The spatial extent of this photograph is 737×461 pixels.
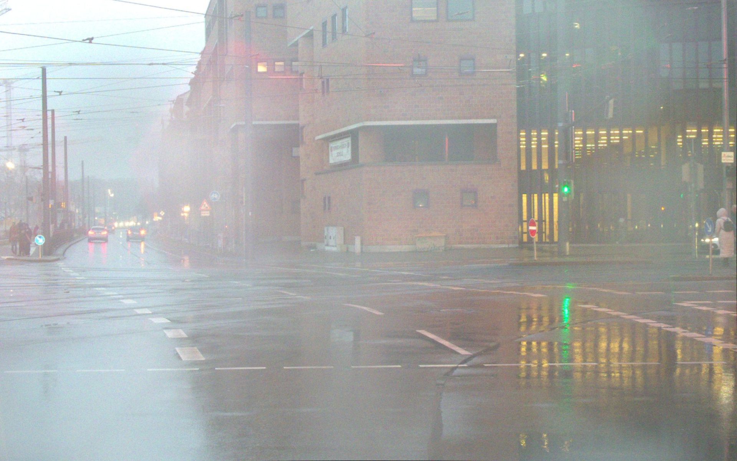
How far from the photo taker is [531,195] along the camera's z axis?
66342 mm

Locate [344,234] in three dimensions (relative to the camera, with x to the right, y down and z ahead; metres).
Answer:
(-1.20, 0.49, 71.79)

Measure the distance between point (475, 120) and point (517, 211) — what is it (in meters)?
4.99

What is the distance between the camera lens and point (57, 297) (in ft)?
187

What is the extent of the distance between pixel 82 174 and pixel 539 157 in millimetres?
22963

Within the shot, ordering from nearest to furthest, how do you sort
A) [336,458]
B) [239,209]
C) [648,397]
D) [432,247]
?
[336,458], [648,397], [432,247], [239,209]

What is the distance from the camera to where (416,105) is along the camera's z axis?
66209 millimetres

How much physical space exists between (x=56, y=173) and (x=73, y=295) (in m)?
5.26

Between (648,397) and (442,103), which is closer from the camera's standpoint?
(648,397)

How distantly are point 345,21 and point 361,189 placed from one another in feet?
33.1

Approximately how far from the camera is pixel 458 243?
217ft

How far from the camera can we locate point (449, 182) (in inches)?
2605

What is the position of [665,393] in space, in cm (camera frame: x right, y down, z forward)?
(950, 530, 4180)

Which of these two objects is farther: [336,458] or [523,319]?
[523,319]

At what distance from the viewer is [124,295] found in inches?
2258

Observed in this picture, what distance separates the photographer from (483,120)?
6604 centimetres

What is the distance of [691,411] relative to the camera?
41.6 meters

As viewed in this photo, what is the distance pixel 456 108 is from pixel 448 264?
25.5 feet

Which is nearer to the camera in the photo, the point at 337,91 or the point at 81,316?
the point at 81,316

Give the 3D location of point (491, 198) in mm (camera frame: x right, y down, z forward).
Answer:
(6268, -1353, 66007)

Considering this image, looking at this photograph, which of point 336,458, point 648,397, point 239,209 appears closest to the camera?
point 336,458

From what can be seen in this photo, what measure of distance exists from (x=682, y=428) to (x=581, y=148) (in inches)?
741

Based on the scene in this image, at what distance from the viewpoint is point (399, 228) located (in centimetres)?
6635
